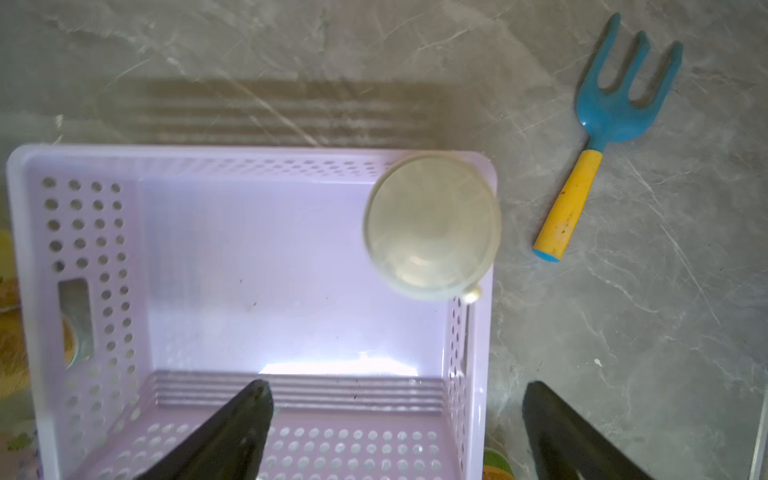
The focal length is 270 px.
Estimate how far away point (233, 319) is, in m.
0.28
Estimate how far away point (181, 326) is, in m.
0.28
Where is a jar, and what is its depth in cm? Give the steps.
Position in the image: (432, 227)
Edge pixels: (363, 225), (501, 225)
Span in the image = 501 - 363 = 138 px
Real span ~ 6.4 cm
Distance = focal length * real span / span in the image = 270 * 6.4 / 138 = 12.5 cm
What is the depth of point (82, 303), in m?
0.22
